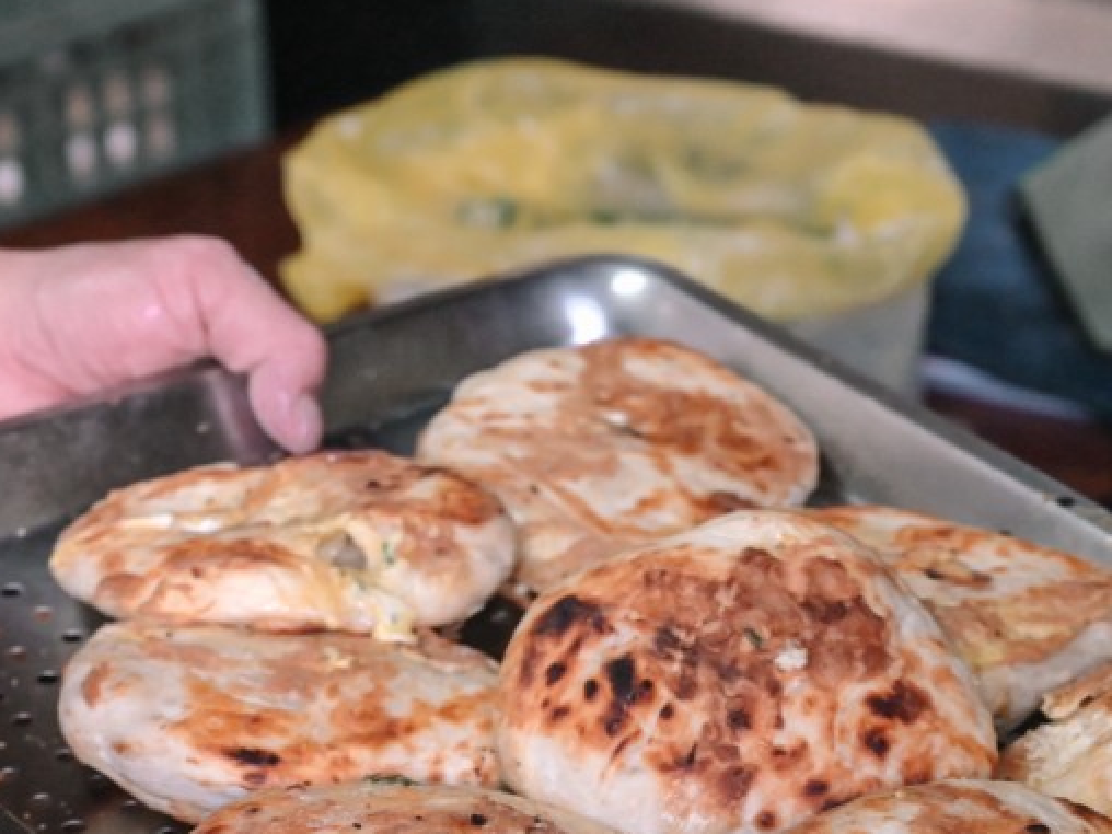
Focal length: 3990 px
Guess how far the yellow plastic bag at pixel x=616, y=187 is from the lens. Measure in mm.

1547 mm.

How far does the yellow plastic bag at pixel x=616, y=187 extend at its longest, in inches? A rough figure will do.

10 in.

